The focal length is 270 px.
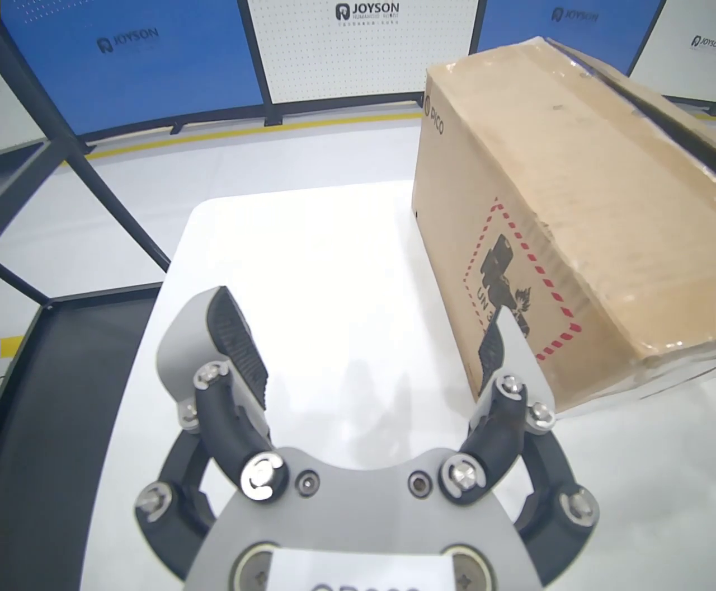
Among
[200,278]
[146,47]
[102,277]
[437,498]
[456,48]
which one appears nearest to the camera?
[437,498]

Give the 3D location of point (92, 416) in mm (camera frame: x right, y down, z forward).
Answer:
(-516, 230, 471)

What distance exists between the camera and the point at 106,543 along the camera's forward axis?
0.584ft

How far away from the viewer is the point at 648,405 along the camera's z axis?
0.224 metres

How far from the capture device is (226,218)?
38.2cm

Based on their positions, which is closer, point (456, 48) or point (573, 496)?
point (573, 496)

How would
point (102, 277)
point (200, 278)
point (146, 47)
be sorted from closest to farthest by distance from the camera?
1. point (200, 278)
2. point (102, 277)
3. point (146, 47)

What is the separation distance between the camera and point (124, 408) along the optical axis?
23.6 centimetres

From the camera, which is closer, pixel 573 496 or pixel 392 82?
pixel 573 496

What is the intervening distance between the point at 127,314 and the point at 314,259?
55.4 centimetres

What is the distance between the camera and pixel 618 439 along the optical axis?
0.210m

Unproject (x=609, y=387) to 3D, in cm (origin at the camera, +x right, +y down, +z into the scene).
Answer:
(10.8, 4.0, 11.1)

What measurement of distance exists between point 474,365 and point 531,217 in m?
0.140

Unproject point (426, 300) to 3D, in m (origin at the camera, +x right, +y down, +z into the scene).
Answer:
(0.070, 0.006, 0.297)

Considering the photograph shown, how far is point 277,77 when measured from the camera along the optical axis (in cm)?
174.6

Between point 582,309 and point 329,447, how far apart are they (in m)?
0.203

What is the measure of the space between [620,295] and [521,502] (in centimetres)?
18.1

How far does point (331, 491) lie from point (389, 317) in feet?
0.757

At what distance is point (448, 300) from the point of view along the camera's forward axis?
277 mm

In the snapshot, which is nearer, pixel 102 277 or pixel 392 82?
pixel 102 277

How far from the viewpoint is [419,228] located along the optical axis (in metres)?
0.345

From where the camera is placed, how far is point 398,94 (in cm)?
197.2

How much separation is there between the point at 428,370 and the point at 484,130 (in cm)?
19.9
